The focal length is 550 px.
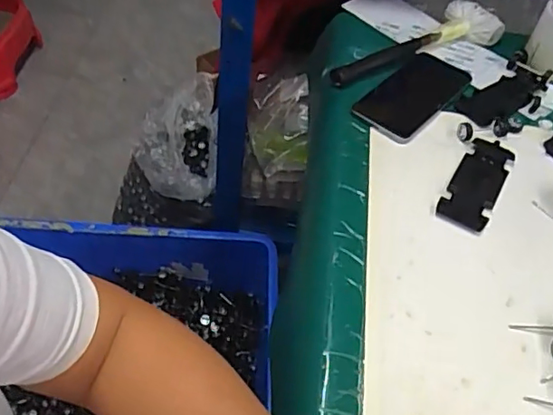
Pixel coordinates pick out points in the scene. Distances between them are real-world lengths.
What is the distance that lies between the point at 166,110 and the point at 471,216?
3.106 feet

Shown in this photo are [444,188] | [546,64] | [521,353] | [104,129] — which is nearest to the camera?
[521,353]

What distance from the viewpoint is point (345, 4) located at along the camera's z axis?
2.530 ft

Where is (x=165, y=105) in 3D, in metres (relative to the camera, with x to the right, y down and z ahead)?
(-0.271, -0.248, 1.342)

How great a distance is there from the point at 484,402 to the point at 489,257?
0.138 meters

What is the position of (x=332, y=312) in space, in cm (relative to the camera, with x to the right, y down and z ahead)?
(4.6, 8.6, 45.8)

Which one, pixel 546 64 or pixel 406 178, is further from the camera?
pixel 546 64

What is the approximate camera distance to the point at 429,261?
0.506 m

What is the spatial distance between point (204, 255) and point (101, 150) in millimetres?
810

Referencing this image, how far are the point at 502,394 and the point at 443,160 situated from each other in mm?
247

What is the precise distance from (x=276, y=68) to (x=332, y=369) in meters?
0.612

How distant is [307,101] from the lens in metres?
0.915

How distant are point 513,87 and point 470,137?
129mm

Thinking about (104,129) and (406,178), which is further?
(104,129)

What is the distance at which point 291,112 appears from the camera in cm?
91.9

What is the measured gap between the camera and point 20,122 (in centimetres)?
179.3

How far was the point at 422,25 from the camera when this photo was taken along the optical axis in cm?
74.5

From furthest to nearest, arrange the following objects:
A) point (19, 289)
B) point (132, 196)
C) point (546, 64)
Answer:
point (132, 196) → point (546, 64) → point (19, 289)

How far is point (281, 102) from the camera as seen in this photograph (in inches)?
36.28

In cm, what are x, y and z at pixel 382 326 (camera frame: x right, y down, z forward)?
(8.7, 9.8, 45.9)

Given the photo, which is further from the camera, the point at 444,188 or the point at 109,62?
the point at 109,62

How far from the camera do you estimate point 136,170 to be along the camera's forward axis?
1.332 meters

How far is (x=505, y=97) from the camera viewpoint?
0.671 metres
